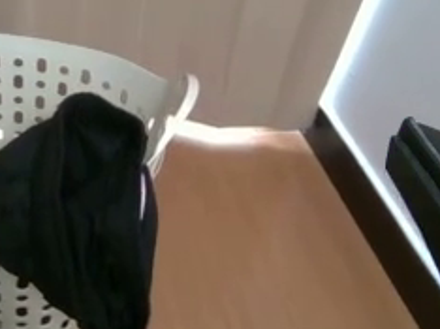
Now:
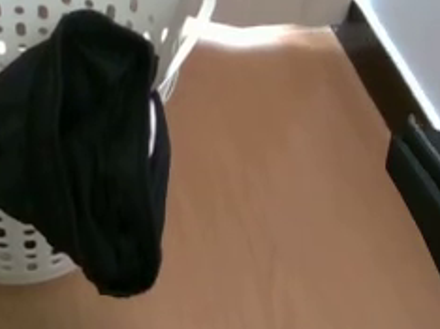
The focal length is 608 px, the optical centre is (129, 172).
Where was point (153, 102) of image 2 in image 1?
[143, 175]
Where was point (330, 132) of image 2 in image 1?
[301, 223]
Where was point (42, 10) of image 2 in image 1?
[39, 100]
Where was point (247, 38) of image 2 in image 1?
[222, 137]
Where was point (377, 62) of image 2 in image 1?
[344, 164]
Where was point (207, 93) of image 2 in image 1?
[186, 185]
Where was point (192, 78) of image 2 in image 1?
[171, 170]
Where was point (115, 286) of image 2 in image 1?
out of view
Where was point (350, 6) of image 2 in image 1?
[317, 112]
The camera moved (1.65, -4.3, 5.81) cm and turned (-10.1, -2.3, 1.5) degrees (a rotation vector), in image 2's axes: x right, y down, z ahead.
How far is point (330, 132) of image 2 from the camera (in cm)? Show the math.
Same point in image 1: (301, 223)
Lens distortion: small
Without the rotation = (301, 223) rotated by (10.1, 2.3, -1.5) degrees = (328, 111)
Disparity in y = 111 − 132 = -21 px
Pixels from centre = 111 − 172 = -61 px
Depth = (focal length × move down − pixels from centre × move ahead) / disparity = (608 × (-4.3) − (-61) × 5.81) / (-21) = (-2614.4 − (-354.41)) / (-21) = -2259.99 / (-21) = 107.6 cm
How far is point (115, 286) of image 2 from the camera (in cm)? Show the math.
Same point in image 1: out of view, so can't triangulate
Depth by eye ≈ 51.1 cm
